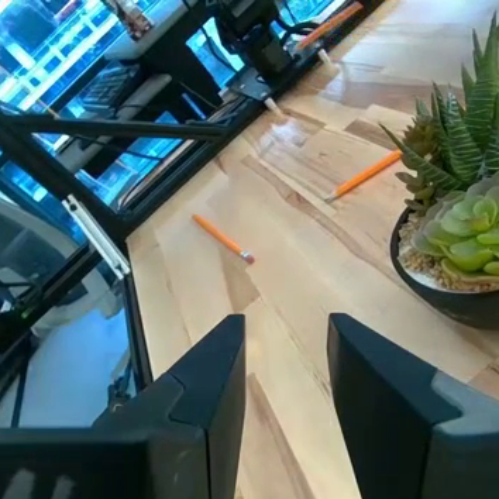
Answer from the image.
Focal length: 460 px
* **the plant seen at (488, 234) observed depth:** 21 cm.
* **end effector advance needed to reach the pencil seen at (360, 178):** 34 cm.
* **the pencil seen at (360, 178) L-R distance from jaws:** Right by 9 cm.
